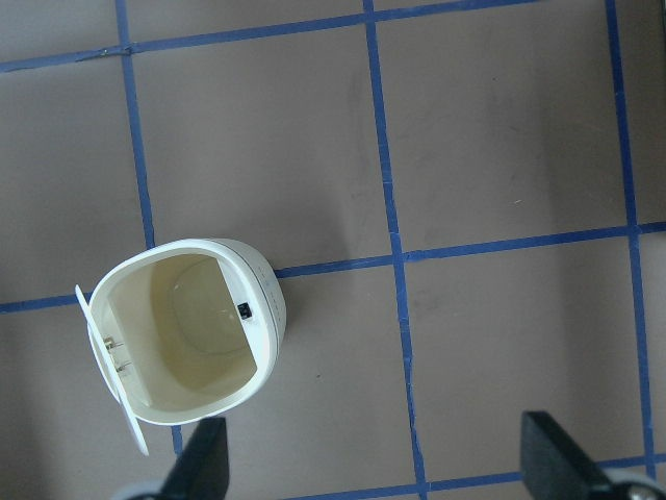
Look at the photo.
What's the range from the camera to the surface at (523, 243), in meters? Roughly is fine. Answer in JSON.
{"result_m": 0.48}
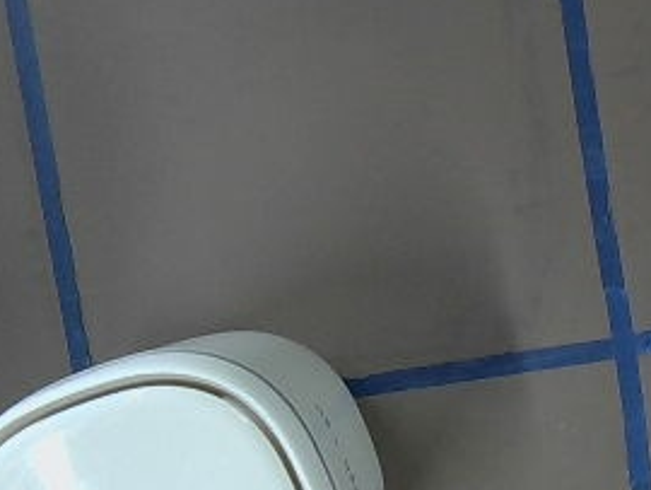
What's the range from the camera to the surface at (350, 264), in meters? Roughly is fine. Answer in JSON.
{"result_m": 0.50}
